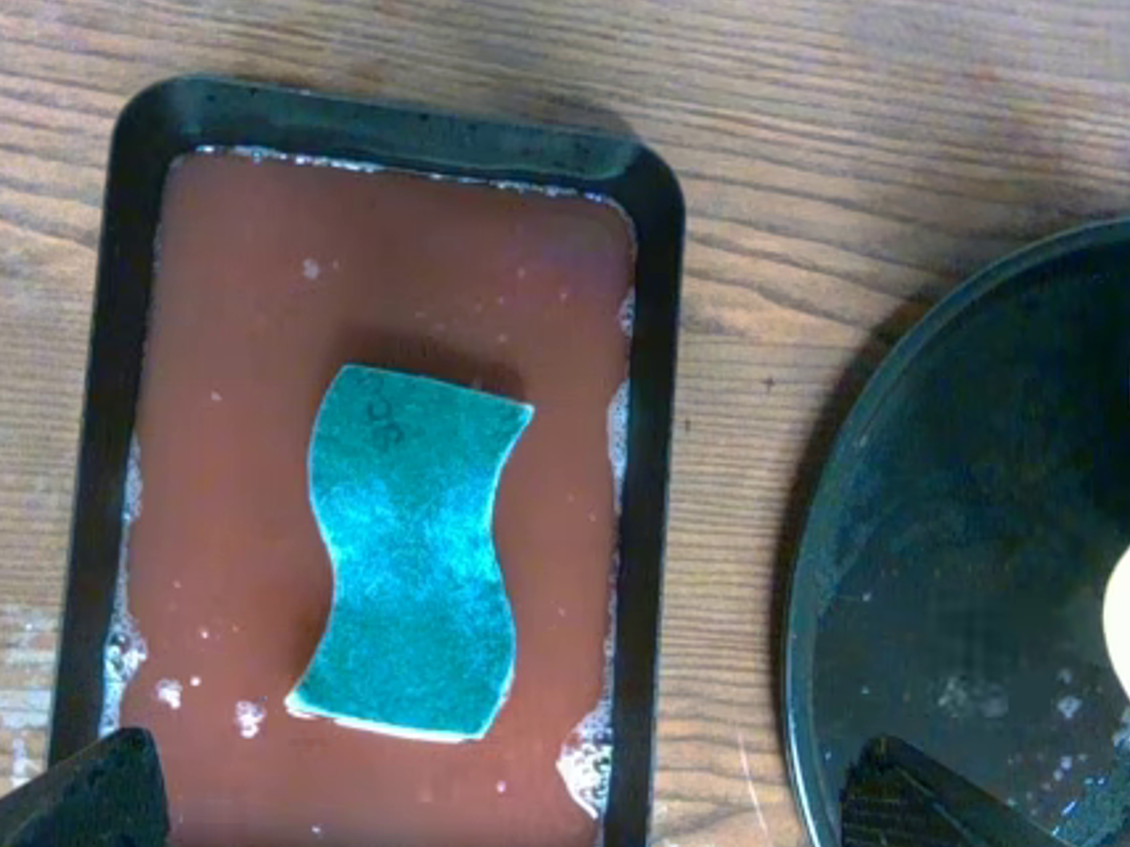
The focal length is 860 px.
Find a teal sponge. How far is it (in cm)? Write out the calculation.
Pixel: (416, 551)
Opposite edges: (398, 735), (426, 376)
Apparent size = sqrt((426 - 398)**2 + (735 - 376)**2) = 360 px
True size ~ 11.9 cm
Distance = focal length * true size / apparent size = 860 * 11.9 / 360 = 28.4 cm
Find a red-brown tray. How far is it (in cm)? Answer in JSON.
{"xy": [207, 342], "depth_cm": 29.8}
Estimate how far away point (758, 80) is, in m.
0.345
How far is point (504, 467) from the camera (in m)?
0.310
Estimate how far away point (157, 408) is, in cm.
29.3
